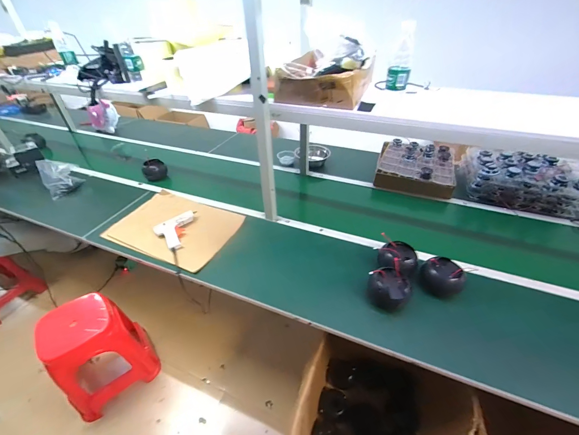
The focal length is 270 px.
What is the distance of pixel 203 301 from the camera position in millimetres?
1610

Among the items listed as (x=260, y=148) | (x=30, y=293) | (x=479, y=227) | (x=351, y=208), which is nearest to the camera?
(x=260, y=148)

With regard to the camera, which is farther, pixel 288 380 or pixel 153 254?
pixel 288 380

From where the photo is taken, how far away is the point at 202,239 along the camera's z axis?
1123 millimetres

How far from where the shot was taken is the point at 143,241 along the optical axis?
1.12m

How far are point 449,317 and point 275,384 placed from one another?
0.89 metres

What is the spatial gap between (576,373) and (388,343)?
1.716ft

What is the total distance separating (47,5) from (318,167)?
5.702 feet

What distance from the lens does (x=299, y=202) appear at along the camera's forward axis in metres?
1.67

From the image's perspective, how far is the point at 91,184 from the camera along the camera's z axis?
60.57 inches

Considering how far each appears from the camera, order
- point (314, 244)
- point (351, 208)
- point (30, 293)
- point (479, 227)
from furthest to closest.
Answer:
point (30, 293)
point (351, 208)
point (479, 227)
point (314, 244)

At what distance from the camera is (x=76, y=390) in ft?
3.80

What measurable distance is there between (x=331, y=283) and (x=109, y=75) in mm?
1377

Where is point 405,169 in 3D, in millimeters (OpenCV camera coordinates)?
(580, -239, 1342)

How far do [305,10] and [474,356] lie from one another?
1379 mm

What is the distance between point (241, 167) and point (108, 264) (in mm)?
1359

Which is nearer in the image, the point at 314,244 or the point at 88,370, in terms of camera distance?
the point at 314,244

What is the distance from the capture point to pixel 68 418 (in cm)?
125.2

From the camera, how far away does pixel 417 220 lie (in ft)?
4.73

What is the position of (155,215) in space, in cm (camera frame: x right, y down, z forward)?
(-61.1, -0.9, 122.5)

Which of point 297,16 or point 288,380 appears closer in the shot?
point 297,16

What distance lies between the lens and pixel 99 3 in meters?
1.51

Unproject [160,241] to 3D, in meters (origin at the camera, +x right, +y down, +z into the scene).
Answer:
(-0.532, 0.100, 1.105)
